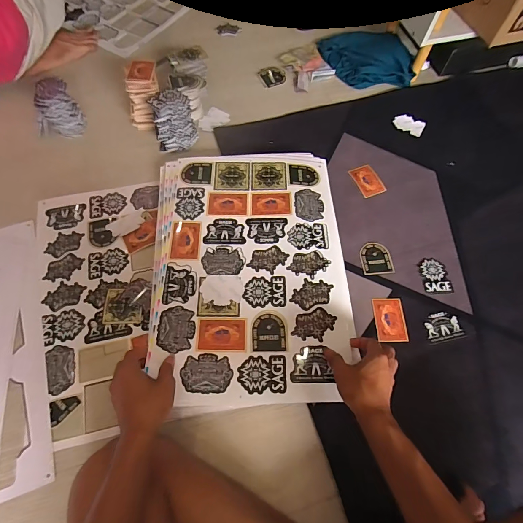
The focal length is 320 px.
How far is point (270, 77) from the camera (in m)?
0.854
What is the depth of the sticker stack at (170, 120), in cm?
71.2
